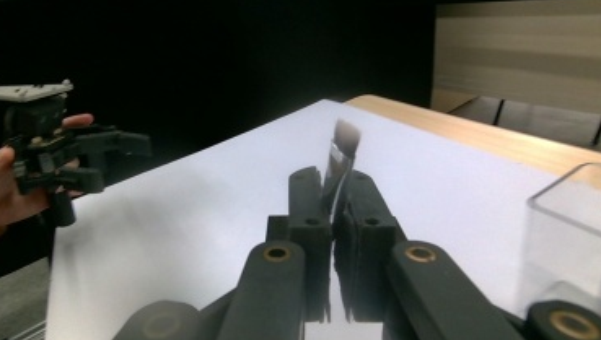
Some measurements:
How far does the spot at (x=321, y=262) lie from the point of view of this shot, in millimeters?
It's about 78mm away.
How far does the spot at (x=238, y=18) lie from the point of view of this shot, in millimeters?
It's about 982mm away.
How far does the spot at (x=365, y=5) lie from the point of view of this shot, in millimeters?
It's about 1138mm away.
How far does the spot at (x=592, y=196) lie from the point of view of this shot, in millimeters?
It's about 217mm away.
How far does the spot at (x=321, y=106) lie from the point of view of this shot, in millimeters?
It's about 679mm away.
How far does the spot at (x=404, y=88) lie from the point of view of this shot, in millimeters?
It's about 1331mm away.
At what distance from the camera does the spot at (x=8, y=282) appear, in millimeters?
Close to 1439mm.
